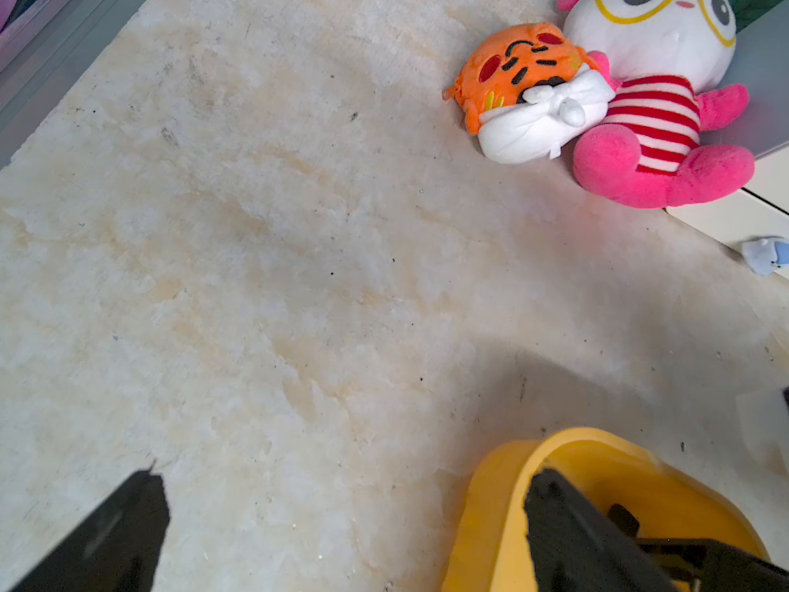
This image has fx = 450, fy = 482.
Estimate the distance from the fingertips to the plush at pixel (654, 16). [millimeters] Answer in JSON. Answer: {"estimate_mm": 383}
